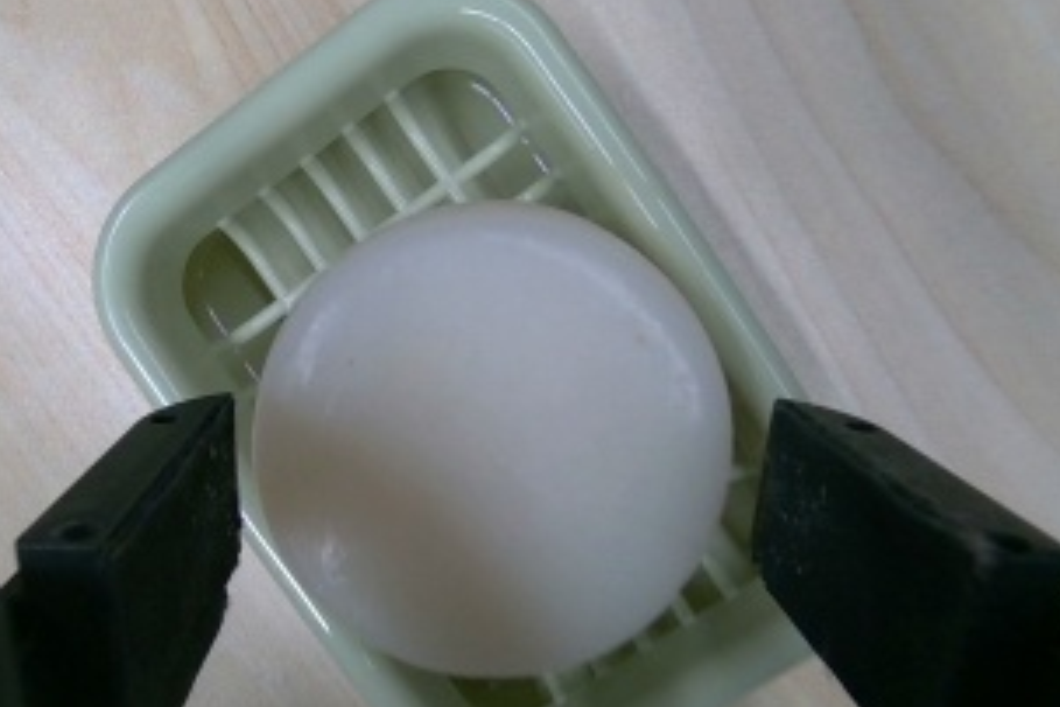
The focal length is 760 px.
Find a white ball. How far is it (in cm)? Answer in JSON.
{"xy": [491, 425], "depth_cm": 9.6}
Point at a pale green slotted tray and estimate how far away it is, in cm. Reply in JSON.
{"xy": [435, 110], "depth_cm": 12.9}
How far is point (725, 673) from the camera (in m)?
0.121
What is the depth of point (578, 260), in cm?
9.5
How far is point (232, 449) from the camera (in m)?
0.093
